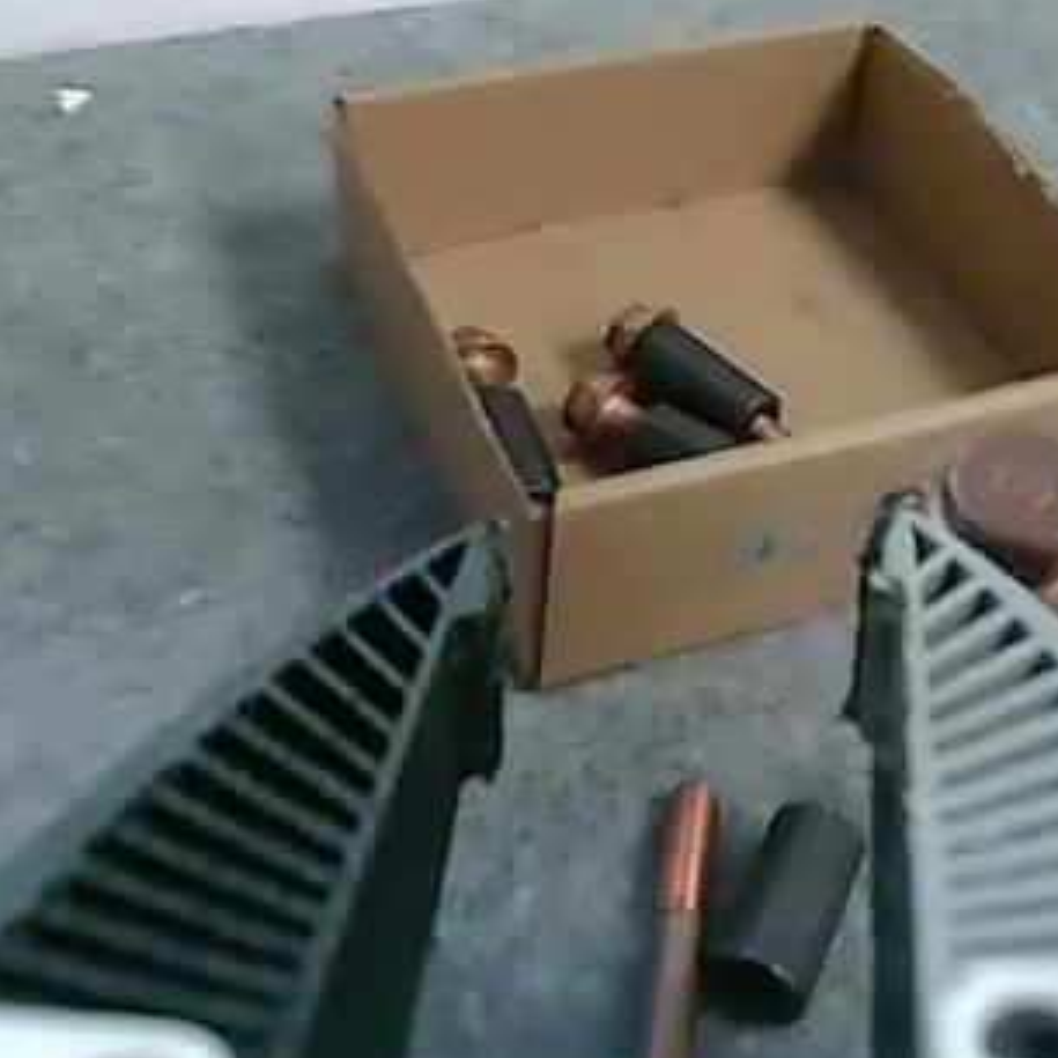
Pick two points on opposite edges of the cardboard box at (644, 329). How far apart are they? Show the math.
Physical size ≈ 16.3 cm
Endpoints: (410, 416), (1048, 182)
Size in pixels = √((1048 − 410)² + (416 − 182)²) = 680 px
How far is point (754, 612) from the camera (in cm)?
31.7
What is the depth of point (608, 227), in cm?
43.2
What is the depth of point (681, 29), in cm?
53.9
